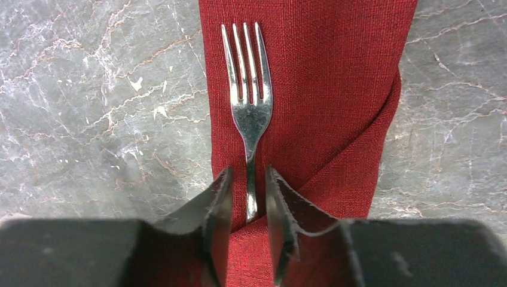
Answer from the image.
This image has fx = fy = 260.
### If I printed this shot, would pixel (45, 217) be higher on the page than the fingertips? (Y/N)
N.

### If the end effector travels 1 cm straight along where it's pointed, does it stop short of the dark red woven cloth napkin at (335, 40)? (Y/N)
Y.

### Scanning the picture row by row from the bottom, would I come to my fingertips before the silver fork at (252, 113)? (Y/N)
Y.

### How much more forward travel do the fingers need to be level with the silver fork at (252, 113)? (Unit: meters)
About 0.017 m.

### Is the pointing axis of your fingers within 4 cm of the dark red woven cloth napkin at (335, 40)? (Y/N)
N.

